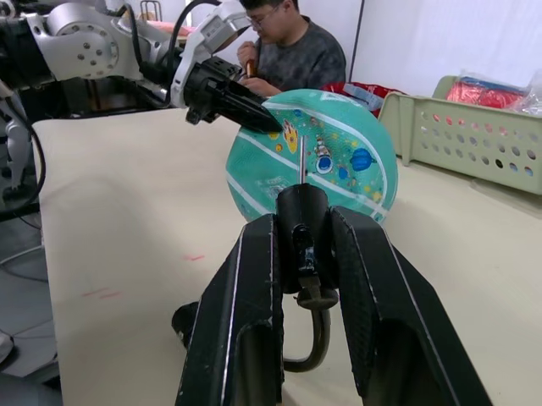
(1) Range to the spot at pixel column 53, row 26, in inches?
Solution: 11.2 in
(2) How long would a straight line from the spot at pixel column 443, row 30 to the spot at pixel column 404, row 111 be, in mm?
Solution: 406 mm
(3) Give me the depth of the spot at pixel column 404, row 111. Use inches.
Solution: 20.6 in
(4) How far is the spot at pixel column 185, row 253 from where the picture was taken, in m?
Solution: 0.337 m
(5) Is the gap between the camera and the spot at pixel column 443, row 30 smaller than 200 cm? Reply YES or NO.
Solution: YES
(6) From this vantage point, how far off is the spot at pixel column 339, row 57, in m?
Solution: 1.078 m
